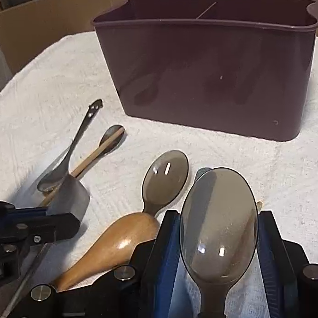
Checking: how far is the dark purple utensil holder @ (211, 72) from the smoky translucent spoon @ (218, 224)?
128 mm

i need the depth for the dark purple utensil holder @ (211, 72)
203 mm

Would you say the smoky translucent spoon @ (218, 224) lies more than 50 mm from where the camera is?
yes

what is distance of the spot at pixel (301, 226) to the camera
168 mm

What's the distance to the spot at pixel (205, 267) from the camera position?
109 mm

Depth to the spot at pixel (140, 80), please.
246 mm

